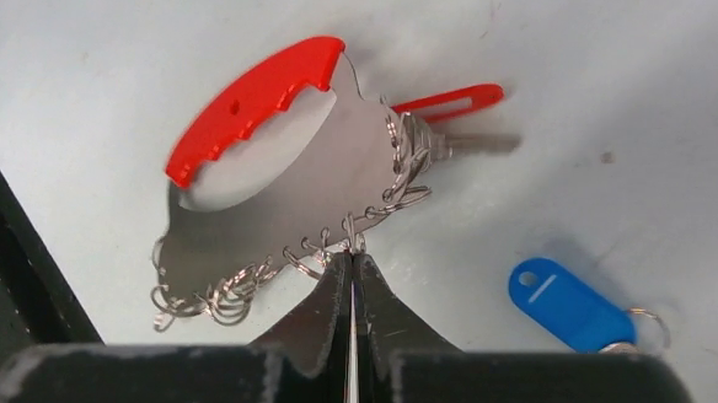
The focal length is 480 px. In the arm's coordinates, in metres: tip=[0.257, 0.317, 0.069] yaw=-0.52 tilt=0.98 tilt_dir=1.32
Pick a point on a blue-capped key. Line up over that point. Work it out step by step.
Blue-capped key: at (544, 289)
Where the gripper would land: (402, 254)
Error right in the picture ≈ 0.055 m
Error up in the picture ≈ -0.011 m
Picture right, in the arm's axes = (cos(yaw), sin(yaw)) = (cos(-0.52), sin(-0.52)) = (0.868, -0.497)
Picture up, in the arm's axes = (-sin(yaw), cos(yaw)) = (0.497, 0.868)
Move = error right × picture right + error up × picture up = 0.055 × (0.868, -0.497) + (-0.011) × (0.497, 0.868) = (0.042, -0.037) m
Target = tip + move = (0.257, 0.317) + (0.042, -0.037) = (0.299, 0.280) m
Distance to move = √(0.042² + (-0.037)²) = 0.056 m
Lined up before the move (within 0.02 m)? 0.056 ≥ 0.02, so no
